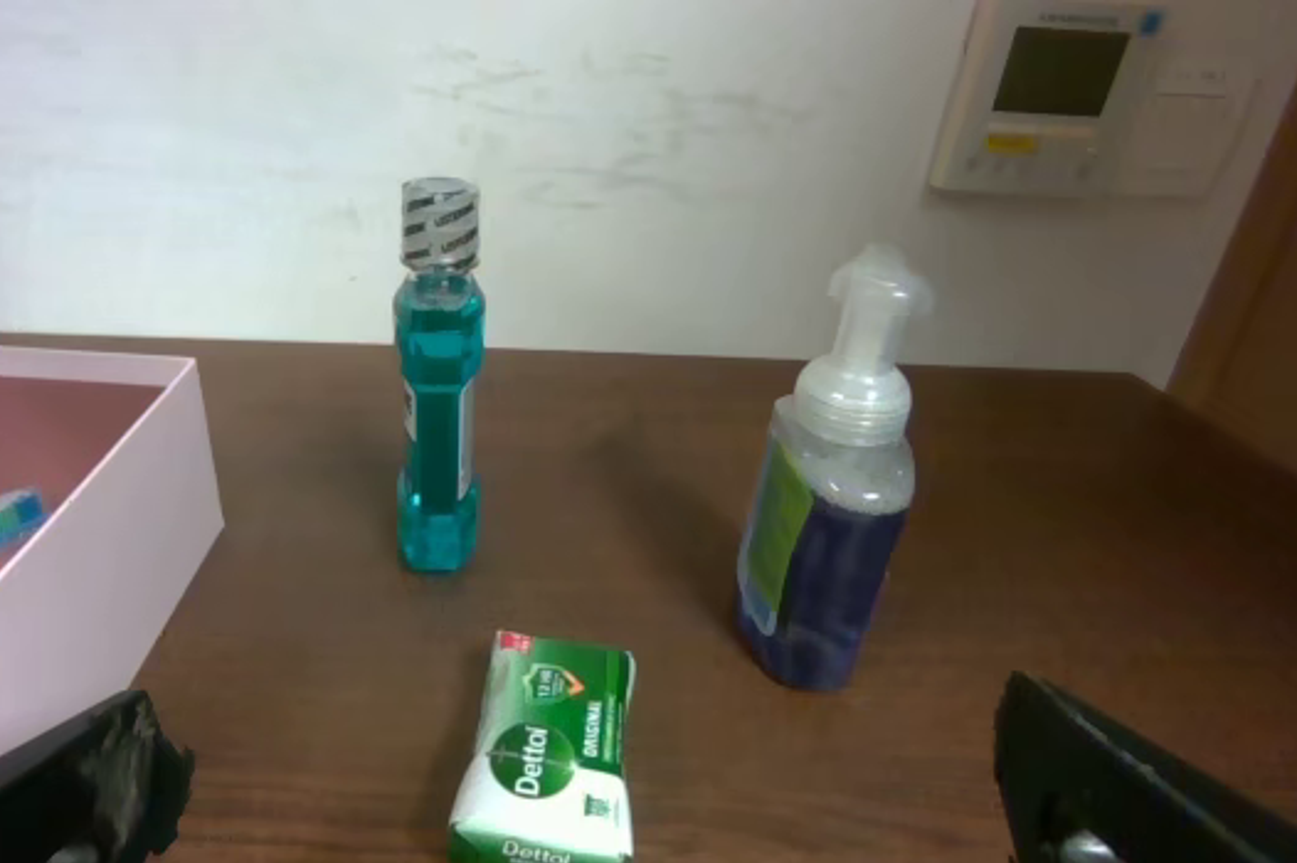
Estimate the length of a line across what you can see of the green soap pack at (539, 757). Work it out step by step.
True size ≈ 4.7 cm
Edges: (478, 747), (621, 771)
Apparent size = √((621 − 478)² + (771 − 747)²) = 145 px
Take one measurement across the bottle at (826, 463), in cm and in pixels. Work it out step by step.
True size ≈ 5.6 cm
Edges: (767, 449), (913, 484)
Apparent size = √((913 − 767)² + (484 − 449)²) = 150 px
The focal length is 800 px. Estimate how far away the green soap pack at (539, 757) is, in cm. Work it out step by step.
Depth = focal length × true size ÷ apparent size = 800 × 4.7 ÷ 145 = 25.9 cm
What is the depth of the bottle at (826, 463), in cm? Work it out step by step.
Depth = focal length × true size ÷ apparent size = 800 × 5.6 ÷ 150 = 29.9 cm
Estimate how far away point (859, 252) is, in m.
0.608
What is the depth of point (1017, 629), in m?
0.378
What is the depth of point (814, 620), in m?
0.318
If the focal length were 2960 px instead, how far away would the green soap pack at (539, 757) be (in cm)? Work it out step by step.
Depth = focal length × true size ÷ apparent size = 2960 × 4.7 ÷ 145 = 95.9 cm
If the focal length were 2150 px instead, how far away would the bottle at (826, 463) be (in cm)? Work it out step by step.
Depth = focal length × true size ÷ apparent size = 2150 × 5.6 ÷ 150 = 80.3 cm
